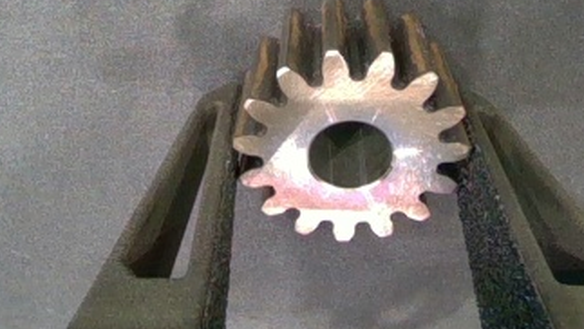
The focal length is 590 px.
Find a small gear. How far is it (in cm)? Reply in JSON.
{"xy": [351, 147], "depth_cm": 11.0}
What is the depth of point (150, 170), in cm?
13.9
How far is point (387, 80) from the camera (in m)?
0.10
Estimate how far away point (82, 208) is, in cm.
14.7
